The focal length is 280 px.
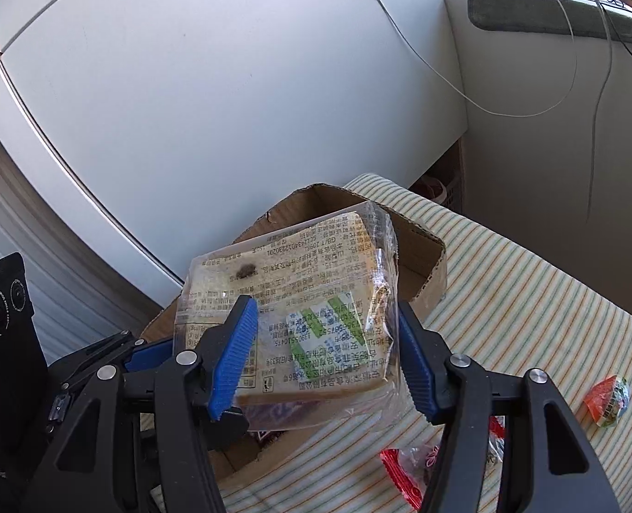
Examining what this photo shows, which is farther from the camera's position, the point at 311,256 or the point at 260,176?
the point at 260,176

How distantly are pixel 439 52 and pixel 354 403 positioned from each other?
541mm

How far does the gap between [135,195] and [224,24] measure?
200mm

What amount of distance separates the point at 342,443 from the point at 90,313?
0.474 m

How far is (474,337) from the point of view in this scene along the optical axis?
191mm

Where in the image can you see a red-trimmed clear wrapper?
[411, 466]

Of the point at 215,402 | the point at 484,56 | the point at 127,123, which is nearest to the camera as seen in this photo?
the point at 215,402

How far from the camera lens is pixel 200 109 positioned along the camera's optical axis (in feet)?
0.799

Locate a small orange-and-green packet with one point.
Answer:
[609,399]

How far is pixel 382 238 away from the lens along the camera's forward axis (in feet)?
0.376

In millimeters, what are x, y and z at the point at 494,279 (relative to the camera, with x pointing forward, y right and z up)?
(209, 153, -23)

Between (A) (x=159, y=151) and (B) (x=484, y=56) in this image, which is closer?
(A) (x=159, y=151)

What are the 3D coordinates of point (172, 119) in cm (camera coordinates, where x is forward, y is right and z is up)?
(23.3, -14.4, 13.3)

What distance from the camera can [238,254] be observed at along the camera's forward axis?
14.1 centimetres

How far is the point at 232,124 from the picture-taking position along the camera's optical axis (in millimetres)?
273

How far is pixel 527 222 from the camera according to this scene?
53.7cm

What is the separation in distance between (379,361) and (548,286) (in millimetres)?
198

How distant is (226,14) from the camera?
198 millimetres

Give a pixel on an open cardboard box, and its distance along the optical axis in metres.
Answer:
(424, 254), 0.213 metres

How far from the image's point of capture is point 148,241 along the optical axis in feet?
0.915
